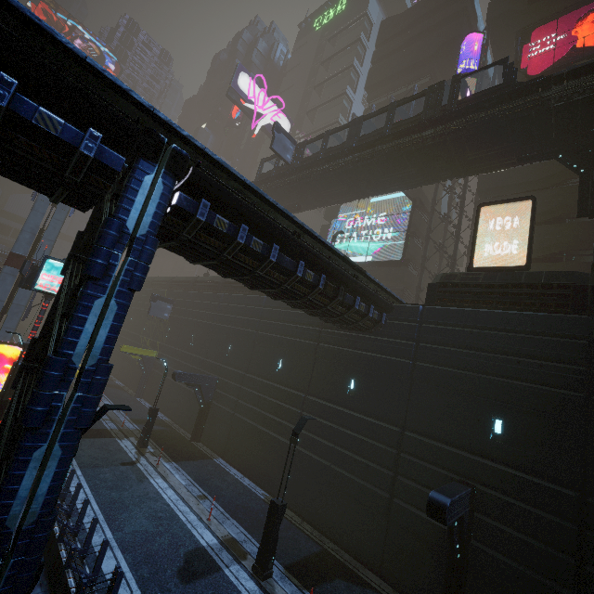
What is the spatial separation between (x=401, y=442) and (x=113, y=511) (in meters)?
12.7

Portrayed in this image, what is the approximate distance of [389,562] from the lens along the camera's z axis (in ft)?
41.0

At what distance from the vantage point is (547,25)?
24.7 metres

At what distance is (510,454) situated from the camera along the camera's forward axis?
1110 centimetres

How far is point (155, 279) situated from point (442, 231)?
123 ft

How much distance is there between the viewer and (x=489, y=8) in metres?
31.2

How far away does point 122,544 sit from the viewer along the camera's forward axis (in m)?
10.6

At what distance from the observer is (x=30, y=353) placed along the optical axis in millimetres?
7441

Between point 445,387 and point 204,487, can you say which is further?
point 204,487

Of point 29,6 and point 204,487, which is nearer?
point 204,487

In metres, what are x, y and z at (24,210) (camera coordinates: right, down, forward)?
(-65.52, -20.87, 71.44)

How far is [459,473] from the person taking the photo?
38.6ft

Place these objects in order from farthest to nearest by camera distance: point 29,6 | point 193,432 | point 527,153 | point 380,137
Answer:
point 29,6, point 193,432, point 380,137, point 527,153

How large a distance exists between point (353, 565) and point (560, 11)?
4350 centimetres

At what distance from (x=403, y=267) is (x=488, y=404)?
58.4 ft

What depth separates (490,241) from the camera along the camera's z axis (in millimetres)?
23844

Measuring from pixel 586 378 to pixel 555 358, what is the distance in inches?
38.7

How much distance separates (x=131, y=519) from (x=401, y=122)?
26.7 meters

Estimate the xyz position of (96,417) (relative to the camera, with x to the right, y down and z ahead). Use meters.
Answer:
(-4.61, 2.77, 6.84)

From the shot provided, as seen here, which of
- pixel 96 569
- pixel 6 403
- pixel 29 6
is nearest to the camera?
pixel 96 569

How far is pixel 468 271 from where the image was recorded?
1648 centimetres

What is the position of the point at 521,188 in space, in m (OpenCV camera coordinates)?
(18.43, -8.89, 24.42)

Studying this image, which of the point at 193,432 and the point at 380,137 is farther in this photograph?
the point at 193,432
